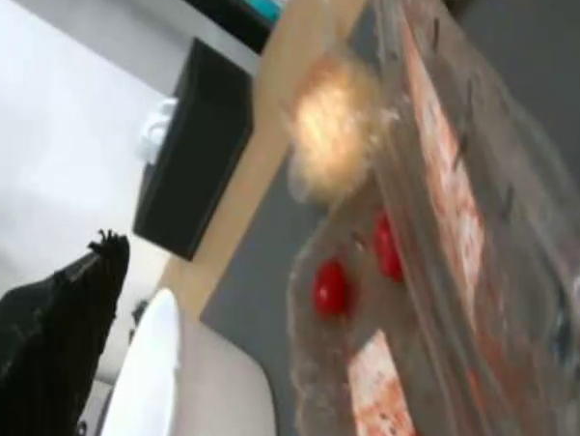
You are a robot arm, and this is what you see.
The spot at pixel (43, 233) is at a depth of 0.802 metres.
From where the picture was taken, the spot at pixel (227, 256) is about 0.569 metres away.
Between the spot at pixel (148, 426) and the spot at pixel (53, 368), the one more in the foreground is the spot at pixel (53, 368).
Looking at the spot at pixel (568, 8) and the spot at pixel (206, 396), what sits nearer the lens is the spot at pixel (568, 8).
In the real scene, the spot at pixel (154, 46) and the spot at pixel (148, 426) are separated by 0.522 metres, point to point.
